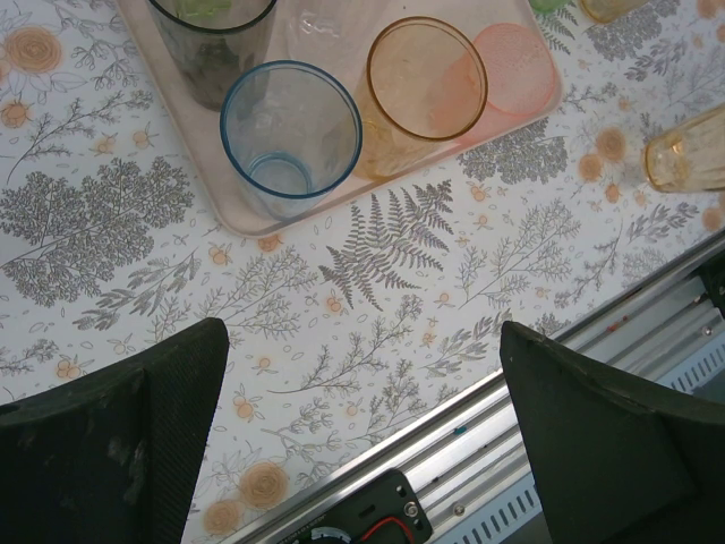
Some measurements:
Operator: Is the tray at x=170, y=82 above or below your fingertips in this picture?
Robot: above
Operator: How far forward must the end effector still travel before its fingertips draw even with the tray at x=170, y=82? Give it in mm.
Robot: 284 mm
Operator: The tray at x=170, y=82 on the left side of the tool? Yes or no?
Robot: yes
